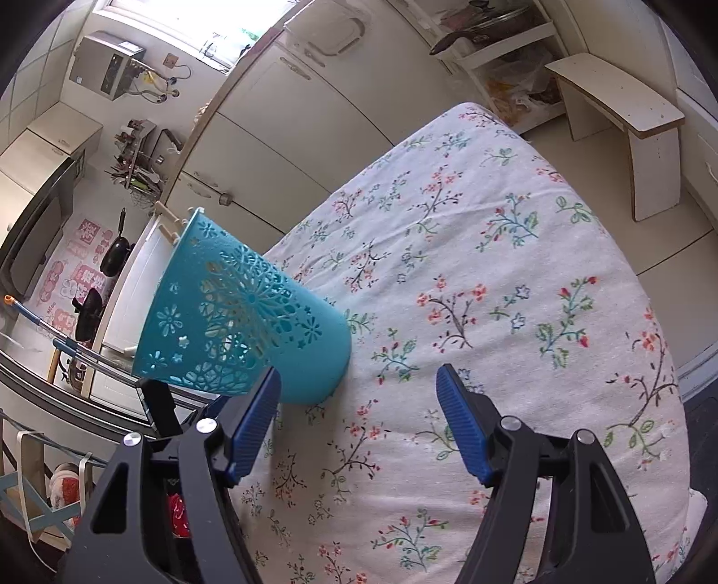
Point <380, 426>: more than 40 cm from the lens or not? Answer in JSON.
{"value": false}
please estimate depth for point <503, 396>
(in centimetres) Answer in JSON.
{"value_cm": 12.8}
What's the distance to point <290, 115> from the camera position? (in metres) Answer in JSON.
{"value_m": 0.849}
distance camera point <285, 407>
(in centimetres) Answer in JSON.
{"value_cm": 25.8}
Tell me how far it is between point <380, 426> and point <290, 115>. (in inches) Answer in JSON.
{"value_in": 42.1}
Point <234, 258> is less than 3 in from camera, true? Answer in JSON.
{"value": false}
